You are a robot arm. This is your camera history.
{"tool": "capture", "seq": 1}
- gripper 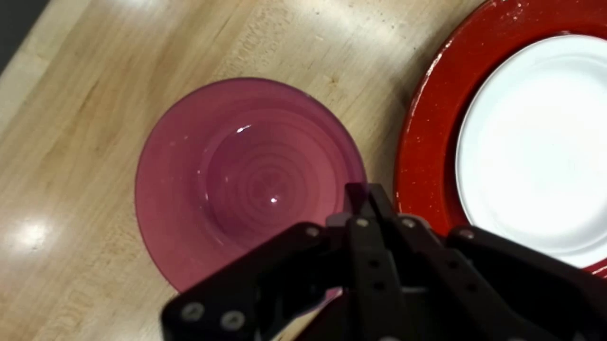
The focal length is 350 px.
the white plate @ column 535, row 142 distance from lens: 9 in
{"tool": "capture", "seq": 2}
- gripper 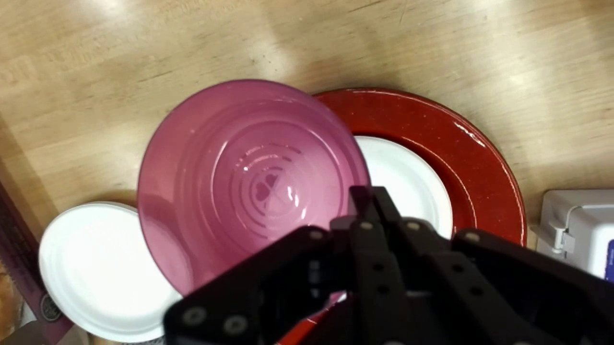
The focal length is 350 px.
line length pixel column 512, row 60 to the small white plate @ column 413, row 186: 5 in
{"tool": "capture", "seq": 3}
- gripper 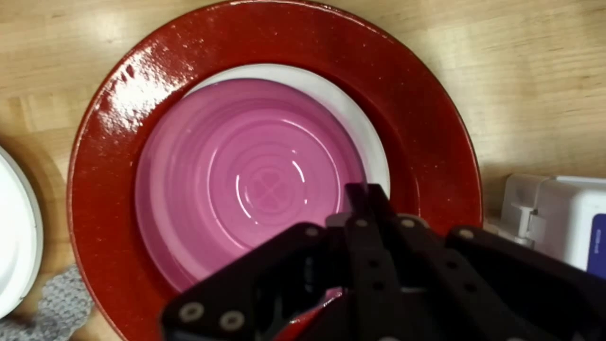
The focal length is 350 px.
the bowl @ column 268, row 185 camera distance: 9 in
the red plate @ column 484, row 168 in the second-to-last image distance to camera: 10 in
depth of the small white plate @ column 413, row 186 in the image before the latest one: 11 in
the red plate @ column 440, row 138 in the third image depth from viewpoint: 8 in
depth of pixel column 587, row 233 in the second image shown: 9 in
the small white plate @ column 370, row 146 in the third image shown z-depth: 8 in
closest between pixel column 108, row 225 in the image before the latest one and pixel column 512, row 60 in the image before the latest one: pixel column 512, row 60 in the image before the latest one
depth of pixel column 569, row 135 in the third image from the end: 9 in
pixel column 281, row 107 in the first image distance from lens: 7 in
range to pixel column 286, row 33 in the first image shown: 8 in
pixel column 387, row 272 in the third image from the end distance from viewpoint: 4 in
